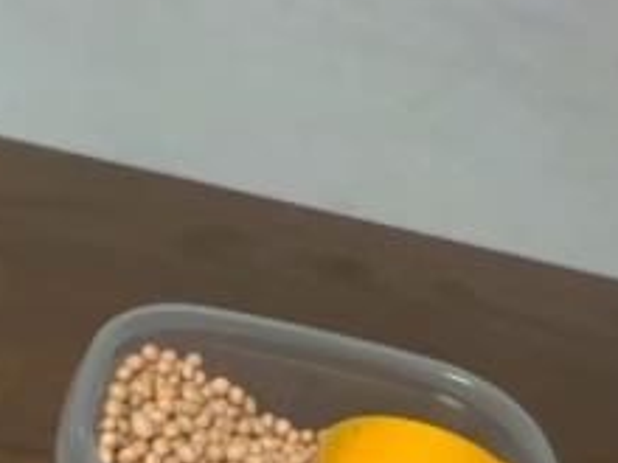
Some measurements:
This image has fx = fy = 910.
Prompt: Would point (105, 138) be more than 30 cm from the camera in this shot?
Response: Yes.

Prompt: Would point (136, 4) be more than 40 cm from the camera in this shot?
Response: Yes.

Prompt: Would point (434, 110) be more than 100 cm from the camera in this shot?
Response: No.

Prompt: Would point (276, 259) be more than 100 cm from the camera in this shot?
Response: No.

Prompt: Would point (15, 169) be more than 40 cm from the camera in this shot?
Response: Yes.

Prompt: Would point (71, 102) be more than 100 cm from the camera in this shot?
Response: No.

